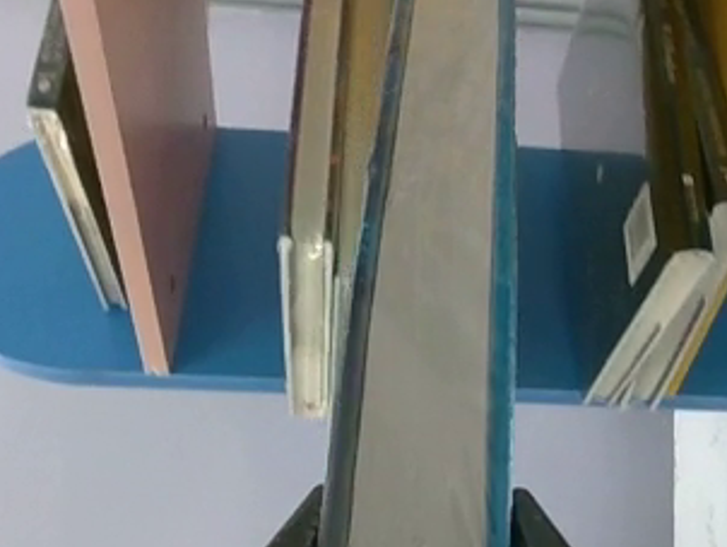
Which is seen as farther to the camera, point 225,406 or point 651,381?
point 225,406

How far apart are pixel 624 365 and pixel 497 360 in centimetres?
33.5

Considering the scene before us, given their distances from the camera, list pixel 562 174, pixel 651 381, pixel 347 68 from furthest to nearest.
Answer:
pixel 562 174, pixel 651 381, pixel 347 68

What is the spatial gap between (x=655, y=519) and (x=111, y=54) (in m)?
0.732

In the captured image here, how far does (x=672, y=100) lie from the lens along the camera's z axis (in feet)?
1.325

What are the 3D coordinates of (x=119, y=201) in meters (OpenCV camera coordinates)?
(-0.102, -0.029, 0.410)

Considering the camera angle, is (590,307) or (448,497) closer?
(448,497)

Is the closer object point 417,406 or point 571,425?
point 417,406

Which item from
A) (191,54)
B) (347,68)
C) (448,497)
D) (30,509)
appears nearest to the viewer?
(448,497)

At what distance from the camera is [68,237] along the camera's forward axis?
1.762ft

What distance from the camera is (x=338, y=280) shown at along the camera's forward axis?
0.352 metres

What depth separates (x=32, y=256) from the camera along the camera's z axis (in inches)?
20.89

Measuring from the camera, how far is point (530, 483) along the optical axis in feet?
2.989

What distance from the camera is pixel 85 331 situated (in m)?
0.499

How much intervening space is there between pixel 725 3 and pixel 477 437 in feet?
1.208

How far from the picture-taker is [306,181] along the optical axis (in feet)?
1.098

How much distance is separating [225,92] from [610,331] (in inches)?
25.39

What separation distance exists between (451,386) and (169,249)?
1.226ft

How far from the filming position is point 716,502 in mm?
735

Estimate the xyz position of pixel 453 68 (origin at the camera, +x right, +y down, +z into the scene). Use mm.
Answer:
(15, -32, 152)

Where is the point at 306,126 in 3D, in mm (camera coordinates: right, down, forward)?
(-20, -52, 347)

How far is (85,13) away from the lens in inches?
13.87

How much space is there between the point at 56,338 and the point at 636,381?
0.298 meters
